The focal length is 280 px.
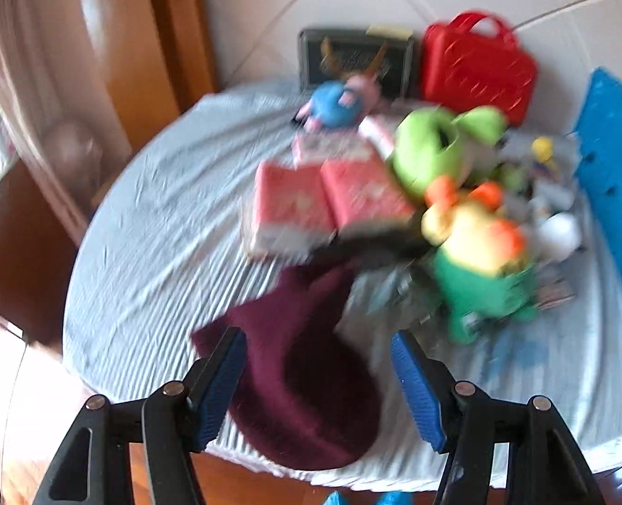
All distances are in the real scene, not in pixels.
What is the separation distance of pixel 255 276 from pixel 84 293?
0.272 meters

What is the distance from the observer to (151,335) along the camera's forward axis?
0.282 meters

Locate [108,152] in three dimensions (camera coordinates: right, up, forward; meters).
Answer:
(-0.908, 0.452, 0.970)

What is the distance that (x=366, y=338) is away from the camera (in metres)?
0.274

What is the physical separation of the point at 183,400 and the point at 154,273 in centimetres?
31.4

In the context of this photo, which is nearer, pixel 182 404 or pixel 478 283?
pixel 182 404

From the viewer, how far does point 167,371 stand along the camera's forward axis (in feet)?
0.842

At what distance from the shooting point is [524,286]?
213mm

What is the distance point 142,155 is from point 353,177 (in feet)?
1.571

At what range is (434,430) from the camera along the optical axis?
2.30 inches

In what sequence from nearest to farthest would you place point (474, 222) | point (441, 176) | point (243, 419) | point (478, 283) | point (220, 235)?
point (243, 419) < point (478, 283) < point (474, 222) < point (441, 176) < point (220, 235)

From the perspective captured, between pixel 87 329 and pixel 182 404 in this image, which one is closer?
pixel 182 404

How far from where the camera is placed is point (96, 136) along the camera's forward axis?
915 mm

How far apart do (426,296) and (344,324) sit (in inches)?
3.68

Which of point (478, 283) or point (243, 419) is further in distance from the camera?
point (478, 283)

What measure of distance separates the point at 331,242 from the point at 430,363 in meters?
0.243

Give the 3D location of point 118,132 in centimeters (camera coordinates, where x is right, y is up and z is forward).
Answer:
(-79.9, 50.3, 89.9)

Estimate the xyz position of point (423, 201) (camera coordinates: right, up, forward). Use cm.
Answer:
(14.7, 6.8, 34.6)

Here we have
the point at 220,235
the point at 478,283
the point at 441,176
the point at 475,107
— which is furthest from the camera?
the point at 475,107

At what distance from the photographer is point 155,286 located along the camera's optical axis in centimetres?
32.2

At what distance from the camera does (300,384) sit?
0.637ft

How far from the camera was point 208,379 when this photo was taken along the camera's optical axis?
0.079m

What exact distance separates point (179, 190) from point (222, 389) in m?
0.422
